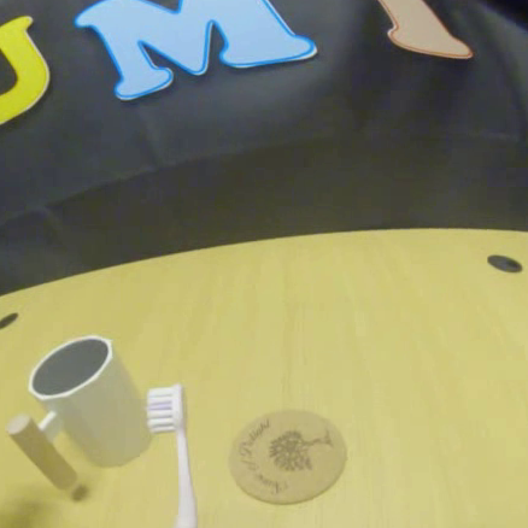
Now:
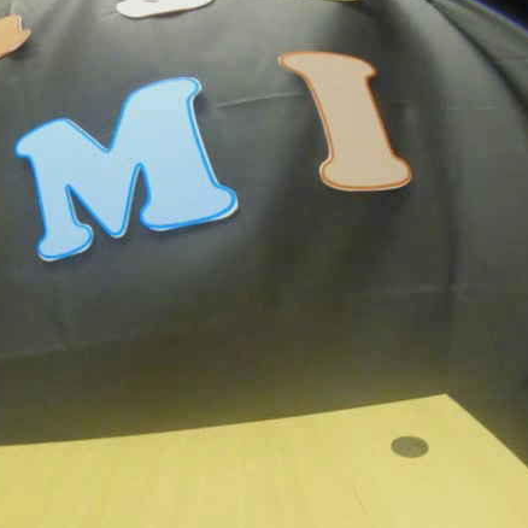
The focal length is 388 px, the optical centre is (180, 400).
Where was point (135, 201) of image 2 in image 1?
[213, 47]
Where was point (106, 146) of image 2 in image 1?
[174, 9]
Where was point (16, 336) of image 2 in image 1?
[100, 172]
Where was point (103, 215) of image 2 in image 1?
[180, 59]
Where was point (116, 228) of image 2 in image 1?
[196, 67]
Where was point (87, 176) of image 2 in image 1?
[158, 32]
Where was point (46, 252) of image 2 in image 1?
[124, 93]
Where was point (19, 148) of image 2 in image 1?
[79, 21]
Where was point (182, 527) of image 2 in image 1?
[297, 319]
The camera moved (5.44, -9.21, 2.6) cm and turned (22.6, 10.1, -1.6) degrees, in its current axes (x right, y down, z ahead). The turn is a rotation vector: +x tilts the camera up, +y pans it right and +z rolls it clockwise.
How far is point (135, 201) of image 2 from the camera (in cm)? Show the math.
Match in image 1: (213, 47)
Lens distortion: too large to triangulate
Depth by eye ≈ 51.6 cm
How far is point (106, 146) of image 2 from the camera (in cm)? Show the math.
Match in image 1: (174, 9)
Lens distortion: too large to triangulate
Depth by eye ≈ 48.0 cm
